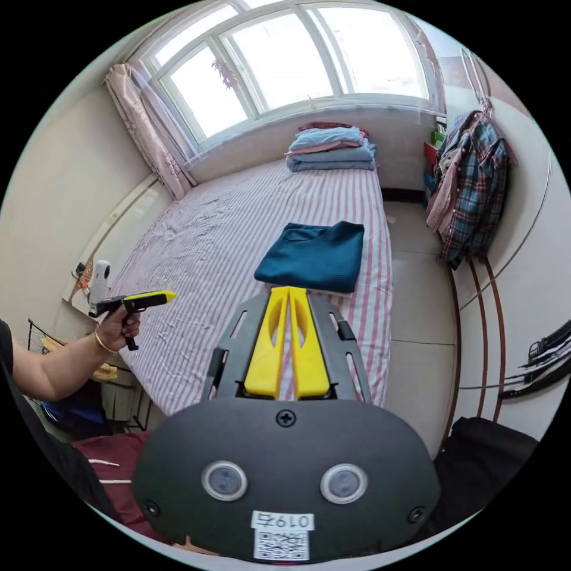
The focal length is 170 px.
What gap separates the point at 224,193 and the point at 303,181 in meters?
0.804

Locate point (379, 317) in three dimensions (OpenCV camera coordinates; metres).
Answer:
(0.267, 0.079, 0.441)

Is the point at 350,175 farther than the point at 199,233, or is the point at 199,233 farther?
the point at 199,233

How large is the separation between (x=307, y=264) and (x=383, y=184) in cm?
164.5

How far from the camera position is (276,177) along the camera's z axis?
44.74 inches

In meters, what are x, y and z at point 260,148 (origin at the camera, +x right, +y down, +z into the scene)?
(-0.297, -1.488, 1.372)

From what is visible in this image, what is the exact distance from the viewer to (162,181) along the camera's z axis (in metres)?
1.635

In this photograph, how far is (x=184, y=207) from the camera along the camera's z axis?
159.8cm

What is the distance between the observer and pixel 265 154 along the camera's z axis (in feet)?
4.644

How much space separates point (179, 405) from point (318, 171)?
150.4 centimetres

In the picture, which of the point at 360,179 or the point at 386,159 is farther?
the point at 386,159

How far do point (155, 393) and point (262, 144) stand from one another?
2.158 metres

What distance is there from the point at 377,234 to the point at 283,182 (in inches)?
32.03

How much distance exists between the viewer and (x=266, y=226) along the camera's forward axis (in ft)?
2.702

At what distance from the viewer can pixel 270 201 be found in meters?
0.946

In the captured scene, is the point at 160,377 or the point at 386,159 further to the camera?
the point at 386,159

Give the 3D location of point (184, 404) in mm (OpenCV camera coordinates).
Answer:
(-398, 432, 475)

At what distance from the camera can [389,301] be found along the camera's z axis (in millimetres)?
463

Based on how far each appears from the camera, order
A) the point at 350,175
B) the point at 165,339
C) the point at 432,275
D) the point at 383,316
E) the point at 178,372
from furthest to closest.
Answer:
the point at 432,275 → the point at 350,175 → the point at 165,339 → the point at 178,372 → the point at 383,316

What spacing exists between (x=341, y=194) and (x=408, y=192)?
4.292 ft

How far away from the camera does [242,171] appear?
155.2 cm

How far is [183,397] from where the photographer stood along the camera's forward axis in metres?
0.492

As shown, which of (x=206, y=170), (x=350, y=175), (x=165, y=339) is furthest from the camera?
(x=206, y=170)
